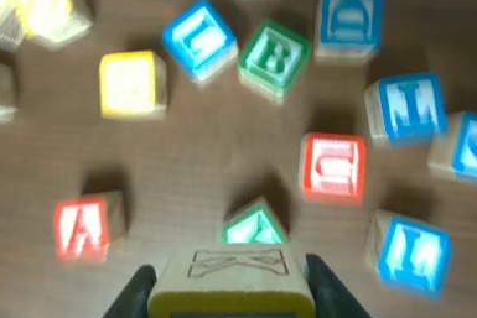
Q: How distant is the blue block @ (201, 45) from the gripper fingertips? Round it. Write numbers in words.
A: Six inches.
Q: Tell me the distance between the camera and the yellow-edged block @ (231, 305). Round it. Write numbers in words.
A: Three inches.
